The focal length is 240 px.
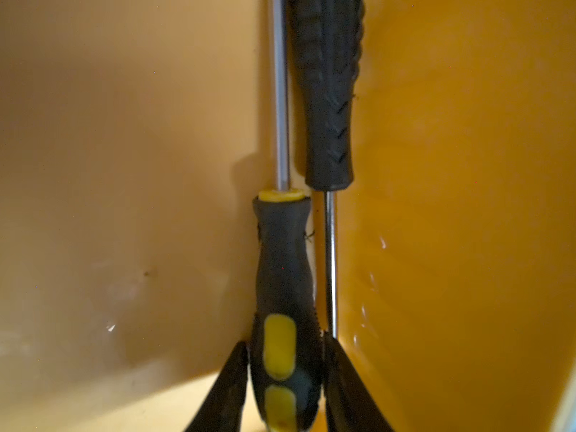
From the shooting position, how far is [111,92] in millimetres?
59

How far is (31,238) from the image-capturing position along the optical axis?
2.44 inches

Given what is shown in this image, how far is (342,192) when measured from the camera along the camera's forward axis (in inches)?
3.37

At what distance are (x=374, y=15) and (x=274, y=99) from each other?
0.114ft

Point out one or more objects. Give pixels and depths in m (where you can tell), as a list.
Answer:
- screwdriver [283, 262]: 0.071 m
- yellow storage box [464, 186]

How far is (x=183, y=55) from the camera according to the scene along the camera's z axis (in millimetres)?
62

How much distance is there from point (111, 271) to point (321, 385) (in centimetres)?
7.3

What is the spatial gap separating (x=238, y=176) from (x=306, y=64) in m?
0.035

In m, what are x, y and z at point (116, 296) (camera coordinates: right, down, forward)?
(-0.052, 0.023, 0.073)

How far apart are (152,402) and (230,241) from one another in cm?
6.2

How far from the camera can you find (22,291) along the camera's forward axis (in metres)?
0.064

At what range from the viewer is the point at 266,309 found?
0.073m

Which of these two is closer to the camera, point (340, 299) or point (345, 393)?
point (345, 393)

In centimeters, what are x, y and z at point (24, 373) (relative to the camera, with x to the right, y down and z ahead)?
(-7.7, 4.3, 7.0)

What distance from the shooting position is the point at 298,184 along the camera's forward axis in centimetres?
8.1

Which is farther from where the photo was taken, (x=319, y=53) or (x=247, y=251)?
(x=247, y=251)

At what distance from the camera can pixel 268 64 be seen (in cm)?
6.8
